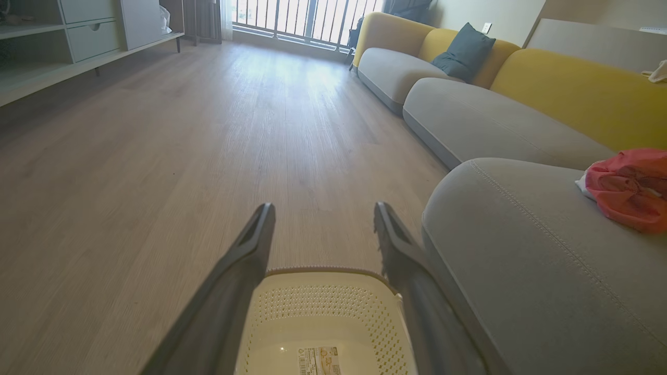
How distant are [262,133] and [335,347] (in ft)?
3.229

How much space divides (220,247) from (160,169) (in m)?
0.429

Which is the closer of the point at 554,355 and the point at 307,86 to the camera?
the point at 554,355

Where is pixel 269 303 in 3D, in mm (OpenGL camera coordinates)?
(-121, -242, -496)

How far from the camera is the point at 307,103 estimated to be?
1732 millimetres

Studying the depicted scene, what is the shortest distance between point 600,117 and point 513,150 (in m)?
0.585

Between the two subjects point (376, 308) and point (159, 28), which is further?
point (159, 28)

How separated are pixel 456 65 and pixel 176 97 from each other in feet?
6.033

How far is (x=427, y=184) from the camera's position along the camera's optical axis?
3.831 feet

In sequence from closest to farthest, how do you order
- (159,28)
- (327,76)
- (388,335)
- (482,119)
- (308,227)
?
1. (388,335)
2. (308,227)
3. (482,119)
4. (159,28)
5. (327,76)

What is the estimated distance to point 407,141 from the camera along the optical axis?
1.543 metres

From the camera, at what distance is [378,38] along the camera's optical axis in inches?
100.57

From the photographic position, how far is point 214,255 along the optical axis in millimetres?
648

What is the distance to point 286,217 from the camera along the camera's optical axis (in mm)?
808

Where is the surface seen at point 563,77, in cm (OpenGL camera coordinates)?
(121.5, 53.7, -128.8)

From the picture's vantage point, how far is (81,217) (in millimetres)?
657

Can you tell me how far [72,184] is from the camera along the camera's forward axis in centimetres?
74.2

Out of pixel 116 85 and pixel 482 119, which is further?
pixel 116 85

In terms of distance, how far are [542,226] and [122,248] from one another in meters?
0.905

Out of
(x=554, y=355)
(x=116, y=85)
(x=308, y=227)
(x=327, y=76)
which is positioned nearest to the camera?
(x=554, y=355)

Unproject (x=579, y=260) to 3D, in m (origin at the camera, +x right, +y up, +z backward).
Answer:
(0.385, -0.126, -0.380)

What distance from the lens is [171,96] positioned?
4.561 feet

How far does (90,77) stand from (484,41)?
8.004 feet
